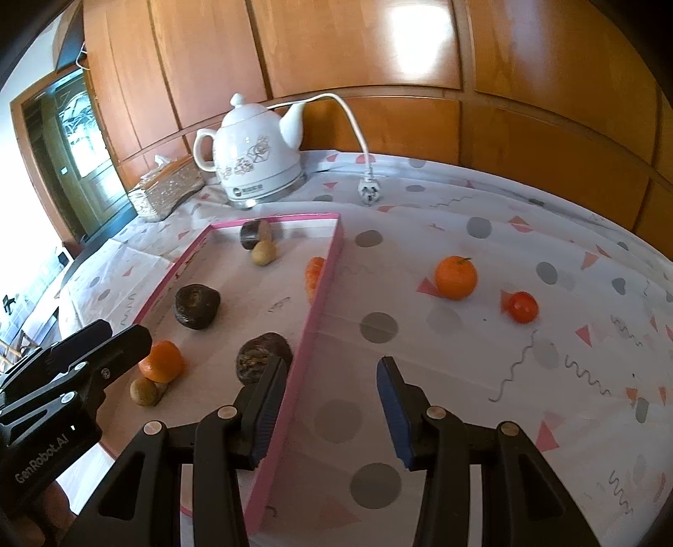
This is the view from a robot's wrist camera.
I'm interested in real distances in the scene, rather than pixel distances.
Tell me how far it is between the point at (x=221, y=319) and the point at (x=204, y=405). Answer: about 8.6 cm
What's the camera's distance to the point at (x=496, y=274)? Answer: about 22.3 cm
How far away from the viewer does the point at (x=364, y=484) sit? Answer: about 12.2 cm
